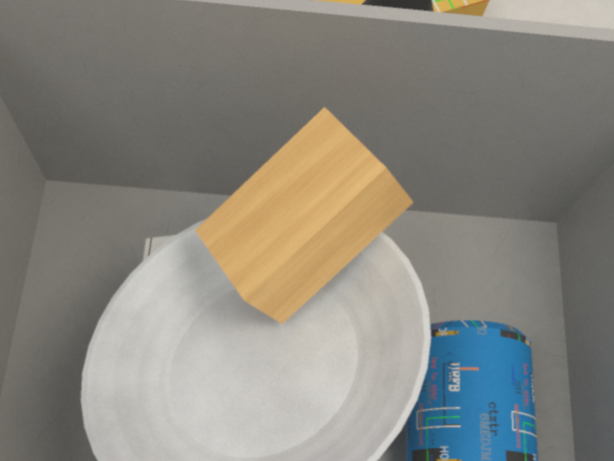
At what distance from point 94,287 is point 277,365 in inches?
8.03

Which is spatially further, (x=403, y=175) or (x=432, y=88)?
(x=403, y=175)

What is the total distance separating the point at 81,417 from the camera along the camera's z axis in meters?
0.50

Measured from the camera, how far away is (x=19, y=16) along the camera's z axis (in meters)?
0.38

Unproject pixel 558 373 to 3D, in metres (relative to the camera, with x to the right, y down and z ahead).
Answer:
(0.177, 0.101, 0.532)

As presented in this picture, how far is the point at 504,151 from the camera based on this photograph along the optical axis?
1.581 ft

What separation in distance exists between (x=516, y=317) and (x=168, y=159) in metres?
0.27

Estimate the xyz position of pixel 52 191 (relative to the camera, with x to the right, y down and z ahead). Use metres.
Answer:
(-0.187, -0.029, 0.556)

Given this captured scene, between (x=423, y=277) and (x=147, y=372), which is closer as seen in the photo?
(x=147, y=372)

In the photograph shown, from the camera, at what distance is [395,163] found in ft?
1.66

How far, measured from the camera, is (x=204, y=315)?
0.41m

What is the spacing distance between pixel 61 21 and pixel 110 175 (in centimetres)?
17.4

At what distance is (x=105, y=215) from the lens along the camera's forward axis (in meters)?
0.55

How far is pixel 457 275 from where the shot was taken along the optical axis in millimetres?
555

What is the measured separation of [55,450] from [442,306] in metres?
0.28

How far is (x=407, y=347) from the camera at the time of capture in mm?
350

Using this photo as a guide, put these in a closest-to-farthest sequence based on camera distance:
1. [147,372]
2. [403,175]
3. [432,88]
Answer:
[147,372] < [432,88] < [403,175]

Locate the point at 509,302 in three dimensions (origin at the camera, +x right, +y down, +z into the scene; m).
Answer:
(0.148, 0.053, 0.550)

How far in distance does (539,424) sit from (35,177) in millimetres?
390

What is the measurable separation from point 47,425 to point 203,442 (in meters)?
0.18

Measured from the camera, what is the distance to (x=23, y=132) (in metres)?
0.49

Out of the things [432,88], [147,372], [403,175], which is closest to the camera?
[147,372]
